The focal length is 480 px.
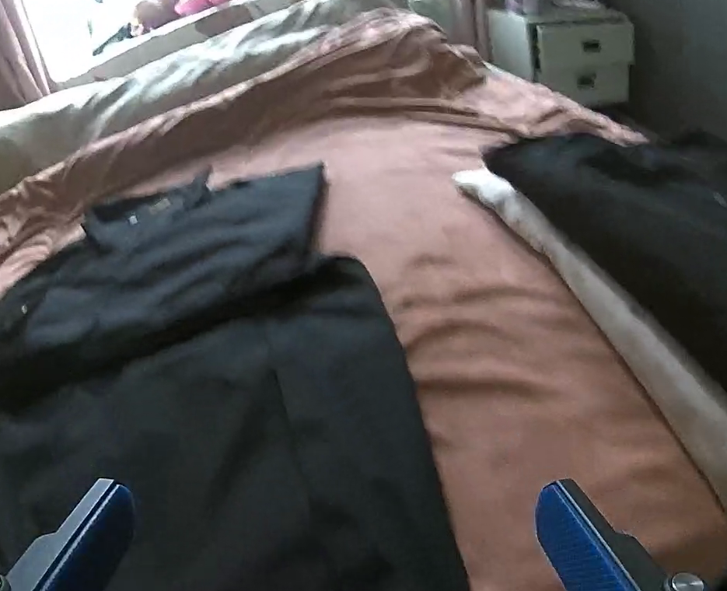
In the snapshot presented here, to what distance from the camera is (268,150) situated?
2.619ft

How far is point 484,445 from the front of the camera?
30.7cm

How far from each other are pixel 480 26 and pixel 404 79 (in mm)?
886

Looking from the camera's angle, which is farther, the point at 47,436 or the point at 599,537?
the point at 47,436

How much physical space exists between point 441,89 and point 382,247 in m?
0.475

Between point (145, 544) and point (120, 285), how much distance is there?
0.364 metres

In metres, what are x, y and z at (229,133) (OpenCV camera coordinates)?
(-0.245, -0.307, 0.861)

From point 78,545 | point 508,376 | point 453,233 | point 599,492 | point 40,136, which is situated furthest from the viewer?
point 40,136

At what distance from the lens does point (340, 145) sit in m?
0.747

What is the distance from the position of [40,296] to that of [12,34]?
1.339 metres

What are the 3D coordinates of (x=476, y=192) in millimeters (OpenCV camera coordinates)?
(125, -115, 527)

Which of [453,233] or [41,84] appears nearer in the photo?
[453,233]

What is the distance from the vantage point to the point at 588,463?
0.885 feet

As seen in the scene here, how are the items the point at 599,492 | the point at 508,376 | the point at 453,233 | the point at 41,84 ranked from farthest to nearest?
the point at 41,84, the point at 453,233, the point at 508,376, the point at 599,492

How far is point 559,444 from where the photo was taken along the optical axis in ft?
0.958

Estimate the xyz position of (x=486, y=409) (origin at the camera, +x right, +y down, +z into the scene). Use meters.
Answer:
(0.086, 0.078, 0.328)

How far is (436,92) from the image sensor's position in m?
0.821

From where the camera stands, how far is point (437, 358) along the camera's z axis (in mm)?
375

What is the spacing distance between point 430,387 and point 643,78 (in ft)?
4.983

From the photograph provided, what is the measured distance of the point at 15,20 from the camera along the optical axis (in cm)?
118.9

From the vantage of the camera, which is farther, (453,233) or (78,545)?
(453,233)

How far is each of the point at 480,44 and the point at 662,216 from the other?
4.791 feet

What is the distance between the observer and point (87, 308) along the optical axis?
0.523 meters
